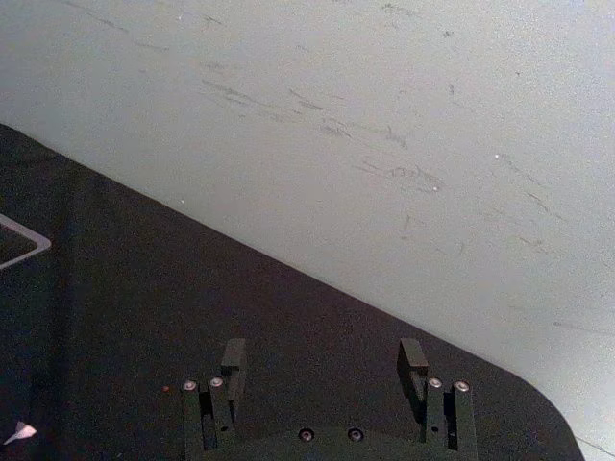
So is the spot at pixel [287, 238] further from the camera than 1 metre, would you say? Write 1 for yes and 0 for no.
0

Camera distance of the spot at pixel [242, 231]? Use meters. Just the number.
0.47

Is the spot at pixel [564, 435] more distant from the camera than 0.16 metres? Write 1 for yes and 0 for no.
1

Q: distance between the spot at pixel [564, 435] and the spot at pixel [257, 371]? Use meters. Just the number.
0.31

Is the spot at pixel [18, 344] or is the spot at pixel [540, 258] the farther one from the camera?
spot at pixel [540, 258]

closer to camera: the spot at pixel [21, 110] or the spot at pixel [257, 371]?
spot at pixel [257, 371]

